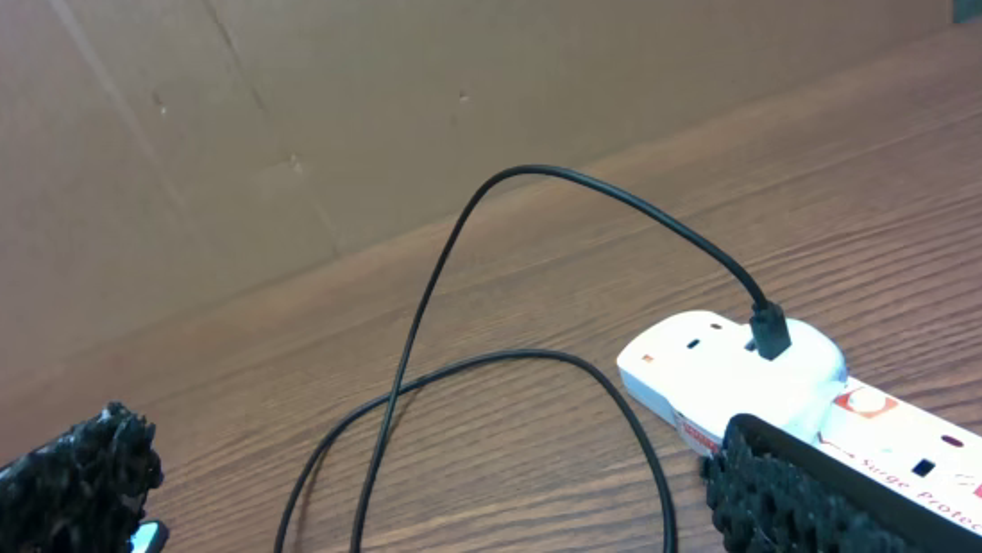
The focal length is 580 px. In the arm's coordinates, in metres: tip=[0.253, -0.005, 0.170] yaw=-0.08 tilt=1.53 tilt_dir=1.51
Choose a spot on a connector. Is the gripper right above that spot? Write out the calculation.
Connector: at (770, 321)
Spot straight below the gripper: below the image
Offset right in the image ~ 0.098 m
Offset up in the image ~ 0.123 m
Image right, in the arm's axes = (cos(yaw), sin(yaw)) = (cos(-0.08), sin(-0.08)) = (0.997, -0.080)
Image up, in the arm's axes = (-sin(yaw), cos(yaw)) = (0.080, 0.997)
Move = offset right * image right + offset up * image up = 0.098 * (0.997, -0.080) + 0.123 * (0.080, 0.997) = (0.108, 0.115) m
New position = tip + move = (0.253, -0.005) + (0.108, 0.115) = (0.361, 0.110) m
Distance to move = sqrt(0.108**2 + 0.115**2) = 0.158 m
Lined up (within 0.02 m)? 0.158 >= 0.02, so no
